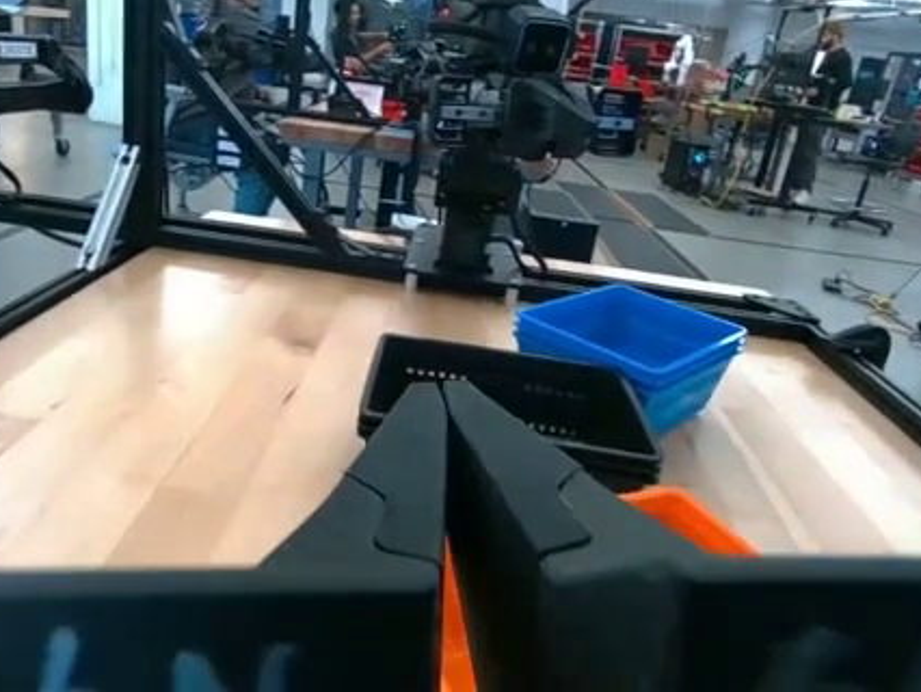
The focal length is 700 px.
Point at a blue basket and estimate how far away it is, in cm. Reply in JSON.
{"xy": [621, 327], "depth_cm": 60.2}
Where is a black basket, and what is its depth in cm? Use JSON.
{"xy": [571, 398], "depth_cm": 46.1}
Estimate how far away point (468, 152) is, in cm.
71.5
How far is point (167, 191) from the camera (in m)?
0.829
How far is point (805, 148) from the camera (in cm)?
472.0
